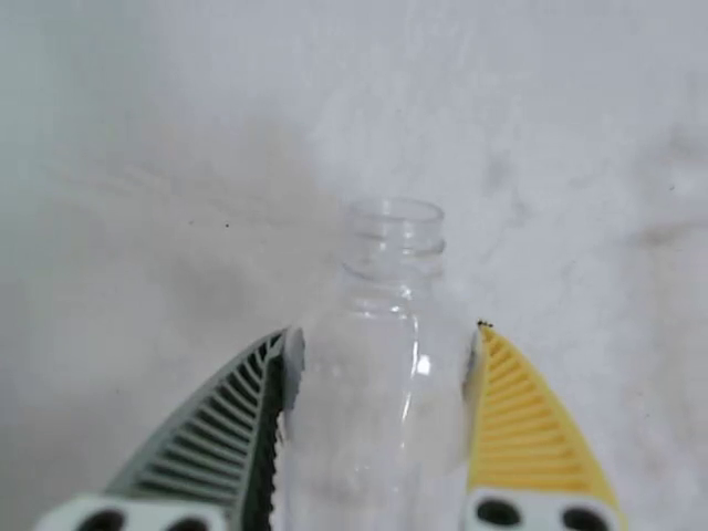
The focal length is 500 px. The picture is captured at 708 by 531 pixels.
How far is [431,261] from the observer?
0.159 metres

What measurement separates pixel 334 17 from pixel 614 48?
93 millimetres

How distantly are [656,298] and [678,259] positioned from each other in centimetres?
1.4

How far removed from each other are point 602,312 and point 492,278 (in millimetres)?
36

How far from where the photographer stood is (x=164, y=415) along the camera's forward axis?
0.168 metres

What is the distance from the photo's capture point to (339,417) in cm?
15.3

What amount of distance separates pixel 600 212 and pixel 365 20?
0.100m

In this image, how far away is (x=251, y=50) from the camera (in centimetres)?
17.0

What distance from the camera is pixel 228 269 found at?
0.551ft

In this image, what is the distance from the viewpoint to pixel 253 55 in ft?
0.557

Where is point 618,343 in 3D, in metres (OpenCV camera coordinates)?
(0.084, 0.025, 0.161)

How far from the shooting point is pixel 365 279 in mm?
156

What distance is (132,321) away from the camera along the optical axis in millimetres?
169

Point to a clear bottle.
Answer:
(382,377)

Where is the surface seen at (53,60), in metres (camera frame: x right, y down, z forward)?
(-0.105, -0.072, 0.174)
